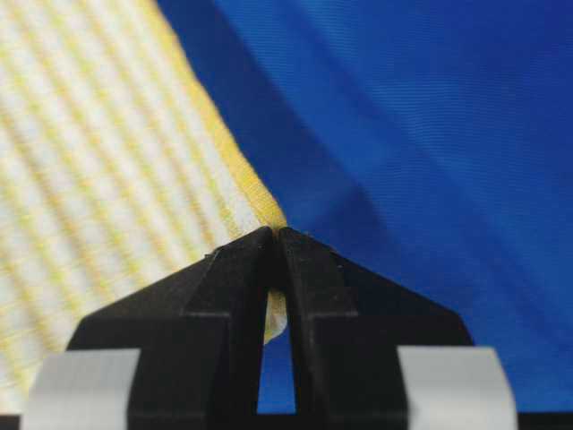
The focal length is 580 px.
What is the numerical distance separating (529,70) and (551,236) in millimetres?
73

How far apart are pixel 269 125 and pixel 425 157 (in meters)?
0.064

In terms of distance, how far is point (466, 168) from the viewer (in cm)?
23.2

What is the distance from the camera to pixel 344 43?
0.818ft

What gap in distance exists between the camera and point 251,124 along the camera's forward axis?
240mm

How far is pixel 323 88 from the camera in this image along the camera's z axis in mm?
244

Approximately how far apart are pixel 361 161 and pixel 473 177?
4.5 cm

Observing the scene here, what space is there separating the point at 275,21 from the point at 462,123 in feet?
0.297

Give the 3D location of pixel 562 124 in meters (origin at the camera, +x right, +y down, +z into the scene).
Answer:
(0.114, -0.040, 0.236)

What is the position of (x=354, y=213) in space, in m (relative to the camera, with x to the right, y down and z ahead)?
(0.028, -0.004, 0.227)

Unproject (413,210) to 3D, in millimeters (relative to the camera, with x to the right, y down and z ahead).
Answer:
(51, -5, 226)

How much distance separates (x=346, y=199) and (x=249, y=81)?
6.6 cm

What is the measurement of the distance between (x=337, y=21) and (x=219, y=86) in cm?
5.9

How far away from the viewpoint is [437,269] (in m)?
0.218

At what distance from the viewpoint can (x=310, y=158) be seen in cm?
23.5

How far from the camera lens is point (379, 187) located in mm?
230

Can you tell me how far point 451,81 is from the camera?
243mm

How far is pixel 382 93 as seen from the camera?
24.3 centimetres
